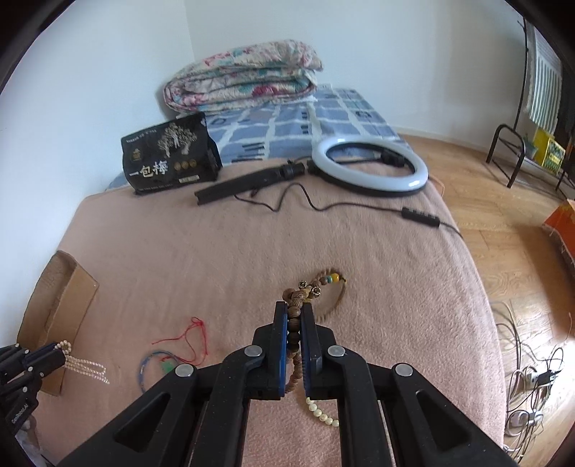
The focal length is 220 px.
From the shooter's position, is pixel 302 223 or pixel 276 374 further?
pixel 302 223

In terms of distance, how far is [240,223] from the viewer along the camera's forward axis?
346mm

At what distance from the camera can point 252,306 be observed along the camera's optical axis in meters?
0.253

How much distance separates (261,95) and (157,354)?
3.374 feet

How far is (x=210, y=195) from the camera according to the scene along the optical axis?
0.379 m

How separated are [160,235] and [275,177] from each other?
238 mm

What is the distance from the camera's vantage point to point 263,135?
614mm

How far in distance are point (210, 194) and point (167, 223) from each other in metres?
0.099

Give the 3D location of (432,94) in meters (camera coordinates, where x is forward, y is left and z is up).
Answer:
(1.013, -1.004, 1.090)

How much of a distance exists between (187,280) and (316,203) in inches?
9.27

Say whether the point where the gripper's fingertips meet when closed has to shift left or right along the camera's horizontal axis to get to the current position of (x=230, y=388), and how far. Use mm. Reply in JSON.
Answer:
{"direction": "left", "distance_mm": 18}

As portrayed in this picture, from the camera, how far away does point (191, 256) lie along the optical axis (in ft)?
1.023

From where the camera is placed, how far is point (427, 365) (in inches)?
7.18

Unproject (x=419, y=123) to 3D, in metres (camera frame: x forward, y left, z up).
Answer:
(1.220, -0.952, 0.929)

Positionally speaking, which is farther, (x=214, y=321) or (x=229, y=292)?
(x=229, y=292)

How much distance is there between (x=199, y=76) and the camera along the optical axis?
2.319ft

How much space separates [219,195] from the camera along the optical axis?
383 millimetres

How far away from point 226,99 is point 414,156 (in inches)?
33.44

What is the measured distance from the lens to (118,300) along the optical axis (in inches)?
10.52

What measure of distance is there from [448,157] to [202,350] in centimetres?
163.1

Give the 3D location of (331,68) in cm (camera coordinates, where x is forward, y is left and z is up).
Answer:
(102.6, -26.4, 113.7)

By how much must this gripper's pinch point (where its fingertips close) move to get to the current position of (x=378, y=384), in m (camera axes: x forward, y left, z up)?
(-0.069, -0.029, -0.009)

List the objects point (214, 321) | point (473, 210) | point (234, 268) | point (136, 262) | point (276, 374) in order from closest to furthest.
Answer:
point (276, 374), point (214, 321), point (234, 268), point (136, 262), point (473, 210)

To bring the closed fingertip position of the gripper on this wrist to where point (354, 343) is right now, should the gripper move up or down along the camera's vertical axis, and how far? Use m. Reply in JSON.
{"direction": "down", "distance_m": 0.064}

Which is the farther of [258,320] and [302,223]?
[302,223]

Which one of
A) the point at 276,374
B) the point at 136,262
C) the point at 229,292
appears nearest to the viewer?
the point at 276,374

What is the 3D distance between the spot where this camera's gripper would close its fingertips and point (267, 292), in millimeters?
138
